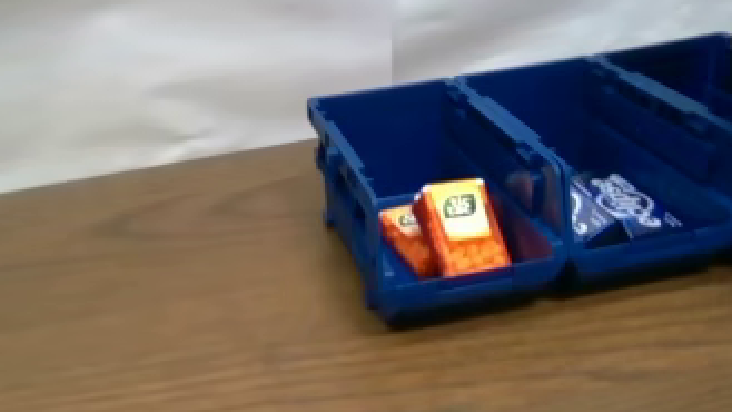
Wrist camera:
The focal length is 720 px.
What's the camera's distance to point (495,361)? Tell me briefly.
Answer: The depth of point (495,361) is 0.37 metres.
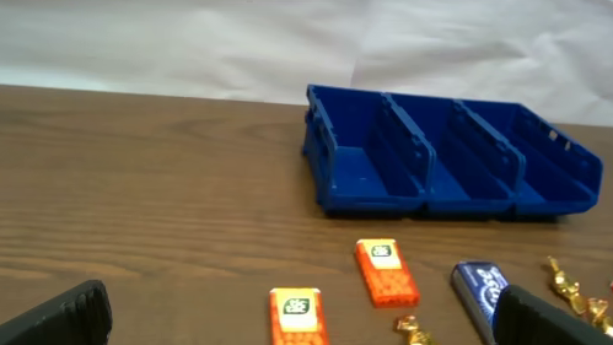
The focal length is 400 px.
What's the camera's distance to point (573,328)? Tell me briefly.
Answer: The depth of point (573,328) is 0.07 metres.
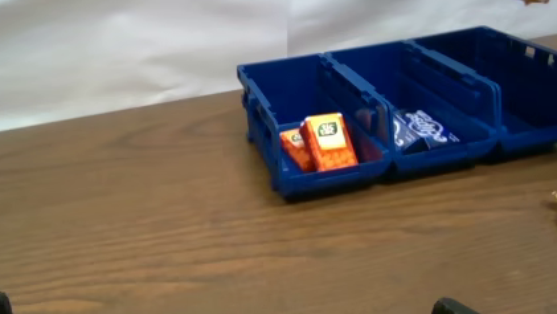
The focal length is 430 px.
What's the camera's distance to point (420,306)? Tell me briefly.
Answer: The depth of point (420,306) is 0.30 metres.
